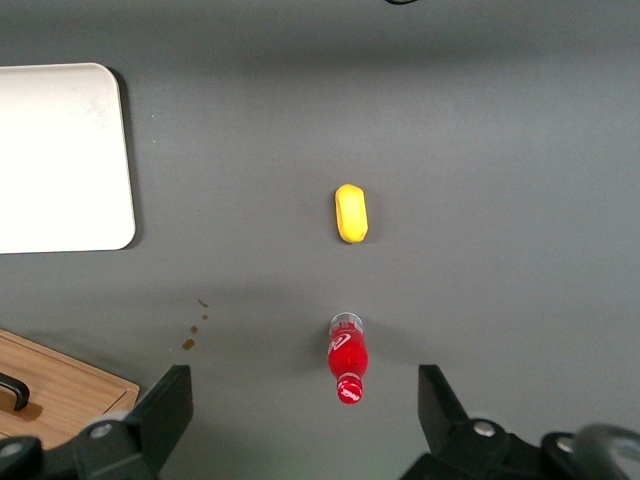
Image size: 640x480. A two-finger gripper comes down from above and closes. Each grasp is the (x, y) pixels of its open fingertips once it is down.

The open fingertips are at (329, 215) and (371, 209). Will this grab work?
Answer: Yes

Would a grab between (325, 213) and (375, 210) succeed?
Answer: Yes

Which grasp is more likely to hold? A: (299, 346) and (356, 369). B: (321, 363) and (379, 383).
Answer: B

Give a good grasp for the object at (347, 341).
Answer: [[327, 375], [369, 371]]

